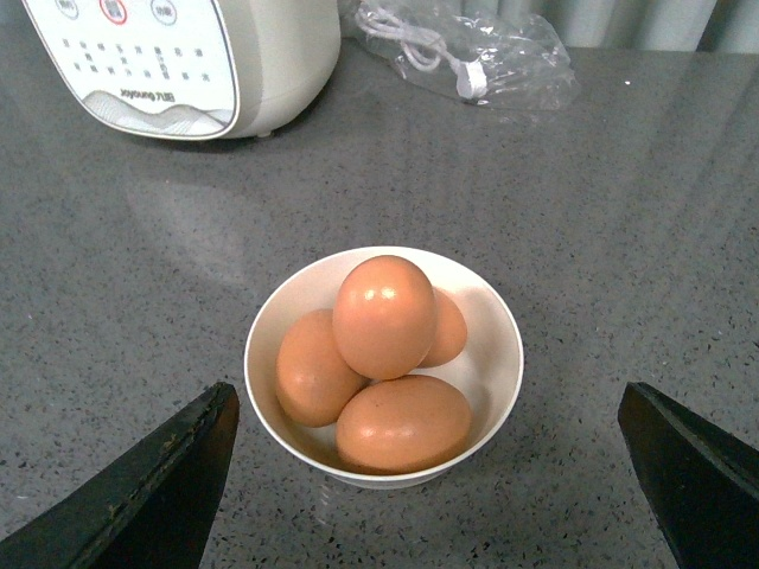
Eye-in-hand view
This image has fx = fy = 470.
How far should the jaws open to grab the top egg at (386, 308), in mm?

39 mm

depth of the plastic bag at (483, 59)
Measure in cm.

42.1 cm

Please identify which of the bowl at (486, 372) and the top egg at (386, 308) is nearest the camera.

The top egg

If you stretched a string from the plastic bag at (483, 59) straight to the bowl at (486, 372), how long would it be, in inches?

12.6 in

